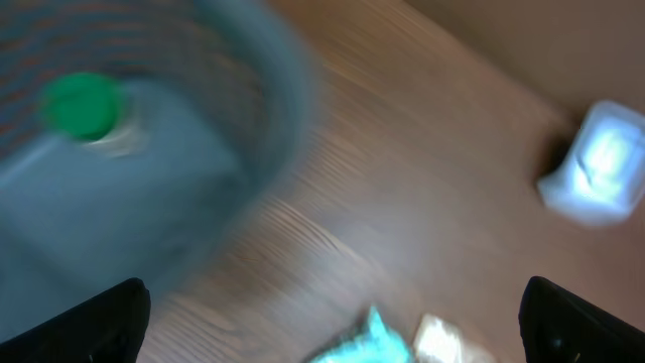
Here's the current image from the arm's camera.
Input: I want to know how far the spot at <425, 236> is from the spot at <438, 209>.
(a) 95 mm
(b) 45 mm
(c) 202 mm
(d) 429 mm
Output: (b) 45 mm
Input: In terms of depth, which comes first from the camera: the spot at <425, 236> or the spot at <47, 261>?
(a) the spot at <425, 236>
(b) the spot at <47, 261>
Output: (b) the spot at <47, 261>
Input: How far does the spot at <306, 261> lie from the point of view of this shot?
(a) 4450 mm
(b) 2042 mm
(c) 430 mm
(d) 937 mm
Output: (c) 430 mm
Input: Need depth of the spot at <488, 132> from the camera.
(a) 310 mm
(b) 1342 mm
(c) 824 mm
(d) 505 mm
Output: (d) 505 mm
Input: camera to the spot at <438, 209> distance pls
(a) 919 mm
(b) 470 mm
Output: (b) 470 mm
Input: Estimate the distance from the camera to the spot at <91, 187>.
(a) 632 mm
(b) 381 mm
Output: (b) 381 mm
